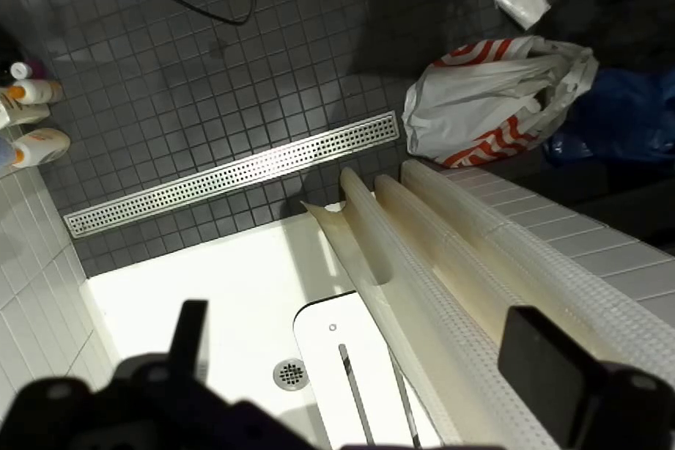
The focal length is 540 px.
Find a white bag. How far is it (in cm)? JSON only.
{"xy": [475, 114], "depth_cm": 137.8}
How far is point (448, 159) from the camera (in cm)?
149.0
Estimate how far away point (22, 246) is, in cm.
136.2
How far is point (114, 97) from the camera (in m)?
1.53
